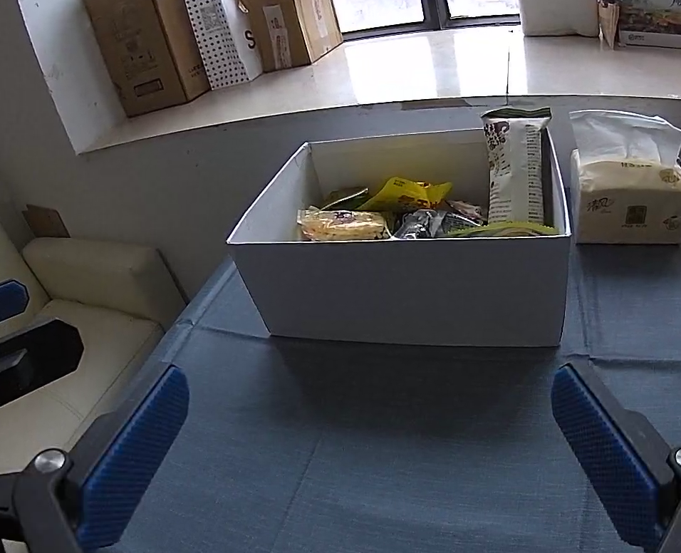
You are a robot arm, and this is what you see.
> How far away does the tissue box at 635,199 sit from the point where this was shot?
~37.1 cm
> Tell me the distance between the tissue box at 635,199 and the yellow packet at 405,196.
~24.4 cm
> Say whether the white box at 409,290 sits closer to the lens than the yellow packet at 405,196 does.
yes
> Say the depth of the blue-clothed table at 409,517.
~27.5 cm
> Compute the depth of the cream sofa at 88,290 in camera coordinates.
~104.5 cm
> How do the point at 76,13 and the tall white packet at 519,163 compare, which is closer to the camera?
the tall white packet at 519,163
